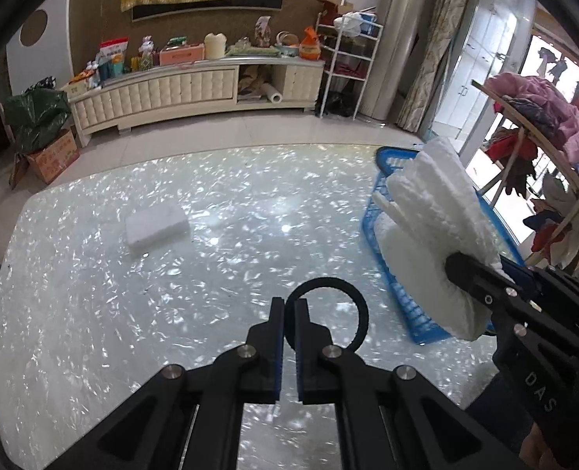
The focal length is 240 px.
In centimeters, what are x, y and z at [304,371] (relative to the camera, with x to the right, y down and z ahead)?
(0.5, 4.4, 6.8)

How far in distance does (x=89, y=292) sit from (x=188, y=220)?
0.596ft

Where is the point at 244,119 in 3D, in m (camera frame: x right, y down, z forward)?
(-0.289, -0.753, 1.418)

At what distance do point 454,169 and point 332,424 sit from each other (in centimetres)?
26.4

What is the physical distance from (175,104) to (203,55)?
0.36 metres

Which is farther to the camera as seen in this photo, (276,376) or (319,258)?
(319,258)

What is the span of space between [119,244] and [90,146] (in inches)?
57.75

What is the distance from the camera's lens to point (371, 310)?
29.0 centimetres

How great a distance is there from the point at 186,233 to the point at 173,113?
1.35 meters

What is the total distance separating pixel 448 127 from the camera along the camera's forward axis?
193.6 cm

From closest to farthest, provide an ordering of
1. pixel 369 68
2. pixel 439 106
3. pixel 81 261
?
pixel 81 261
pixel 369 68
pixel 439 106

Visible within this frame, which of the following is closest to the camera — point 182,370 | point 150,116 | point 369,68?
point 182,370

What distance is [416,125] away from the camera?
1.72 m

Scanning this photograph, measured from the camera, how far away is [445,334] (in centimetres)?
21.6

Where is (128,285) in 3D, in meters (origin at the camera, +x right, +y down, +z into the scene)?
(-0.209, 0.064, 0.256)

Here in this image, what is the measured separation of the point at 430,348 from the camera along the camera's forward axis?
0.26 m

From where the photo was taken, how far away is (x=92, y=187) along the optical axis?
0.35 m

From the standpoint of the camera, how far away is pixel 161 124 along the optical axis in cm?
129.6

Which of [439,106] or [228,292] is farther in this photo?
[439,106]

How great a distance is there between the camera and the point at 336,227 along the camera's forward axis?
1.210 feet

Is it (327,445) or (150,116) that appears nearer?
(327,445)

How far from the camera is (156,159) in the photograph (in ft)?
1.37

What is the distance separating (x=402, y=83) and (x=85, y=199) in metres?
2.21
